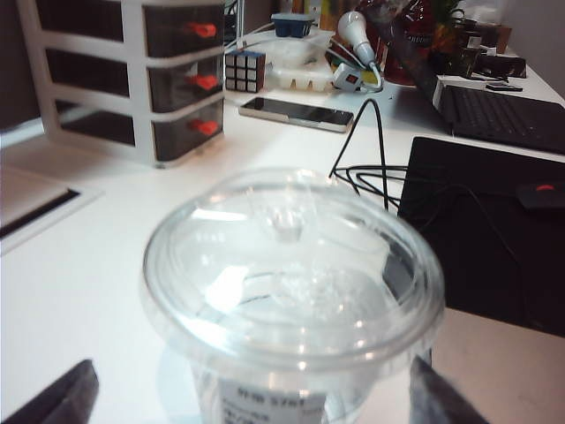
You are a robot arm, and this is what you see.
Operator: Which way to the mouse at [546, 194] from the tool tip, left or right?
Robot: Right.
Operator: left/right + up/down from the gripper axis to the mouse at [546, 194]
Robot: Right: 25.1 centimeters; down: 9.2 centimeters.
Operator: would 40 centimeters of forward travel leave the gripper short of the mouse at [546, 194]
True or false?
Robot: False.
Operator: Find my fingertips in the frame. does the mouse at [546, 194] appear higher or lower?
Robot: Higher.
